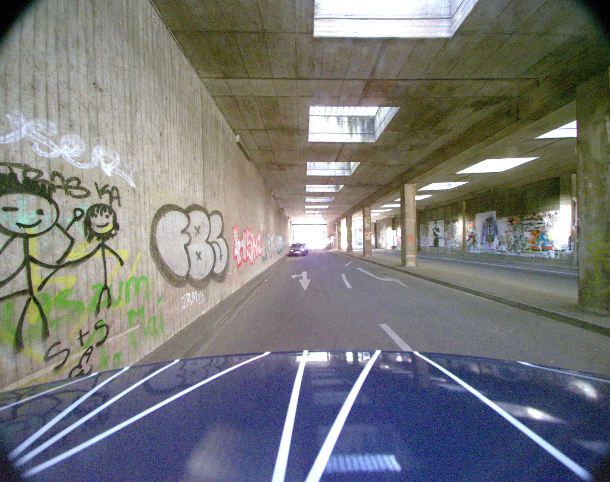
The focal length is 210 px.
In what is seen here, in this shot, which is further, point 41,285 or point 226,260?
point 226,260

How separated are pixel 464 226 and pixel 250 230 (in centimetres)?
1773

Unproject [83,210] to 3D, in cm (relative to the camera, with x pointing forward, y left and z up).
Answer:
(209, 218, 32)

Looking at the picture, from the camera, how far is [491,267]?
11.3m

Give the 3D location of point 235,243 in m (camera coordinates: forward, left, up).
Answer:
(6.67, 2.20, -0.01)

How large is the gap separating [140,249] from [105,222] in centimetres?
57

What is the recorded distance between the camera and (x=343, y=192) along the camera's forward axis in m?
14.6

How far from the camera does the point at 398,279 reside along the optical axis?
28.6 feet

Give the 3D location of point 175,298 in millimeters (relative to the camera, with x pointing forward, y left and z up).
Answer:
(3530, 2152, -898)

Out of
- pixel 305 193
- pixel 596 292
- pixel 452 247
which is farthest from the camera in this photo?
pixel 452 247

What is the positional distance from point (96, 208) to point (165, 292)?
1.53 meters

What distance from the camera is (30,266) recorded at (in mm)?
1679

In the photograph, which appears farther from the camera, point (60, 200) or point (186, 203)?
point (186, 203)

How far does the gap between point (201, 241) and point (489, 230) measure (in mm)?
18890

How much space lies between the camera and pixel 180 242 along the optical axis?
370cm

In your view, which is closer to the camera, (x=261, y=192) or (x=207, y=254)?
(x=207, y=254)

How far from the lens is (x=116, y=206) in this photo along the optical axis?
8.05 feet

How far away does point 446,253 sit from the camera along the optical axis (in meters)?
20.4

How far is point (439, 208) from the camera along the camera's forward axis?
69.4ft

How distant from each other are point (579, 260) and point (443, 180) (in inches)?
371

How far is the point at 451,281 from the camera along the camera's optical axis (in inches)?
288

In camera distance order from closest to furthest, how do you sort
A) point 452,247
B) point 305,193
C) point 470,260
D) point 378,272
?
point 378,272 < point 305,193 < point 470,260 < point 452,247

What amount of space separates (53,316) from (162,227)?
1.66m
